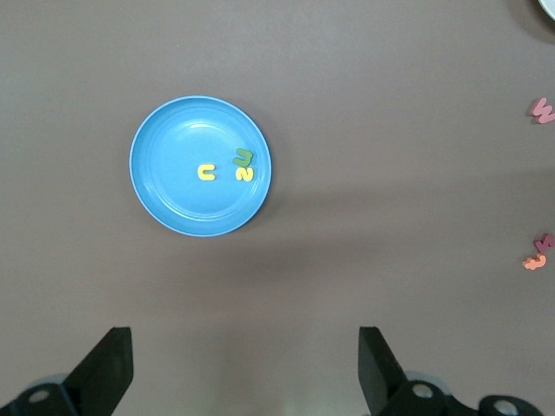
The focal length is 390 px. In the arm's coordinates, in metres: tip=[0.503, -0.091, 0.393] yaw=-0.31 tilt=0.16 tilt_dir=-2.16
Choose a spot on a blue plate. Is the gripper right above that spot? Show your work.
Blue plate: pixel (201, 168)
Spot straight below the gripper: (276, 166)
Offset right in the image ≈ -0.107 m
Offset up in the image ≈ 0.000 m
Image right, in the arm's axes = (cos(yaw), sin(yaw)) = (cos(-0.31), sin(-0.31)) = (0.952, -0.305)
Image up, in the arm's axes = (-sin(yaw), cos(yaw)) = (0.305, 0.952)
Move = offset right × image right + offset up × image up = -0.107 × (0.952, -0.305) + 0.000 × (0.305, 0.952) = (-0.102, 0.033) m
Target = tip + move = (0.503, -0.091) + (-0.102, 0.033) = (0.401, -0.058) m
Distance to move = √((-0.102)² + 0.033²) = 0.107 m
Lined up (within 0.02 m)? 0.107 ≥ 0.02, so no
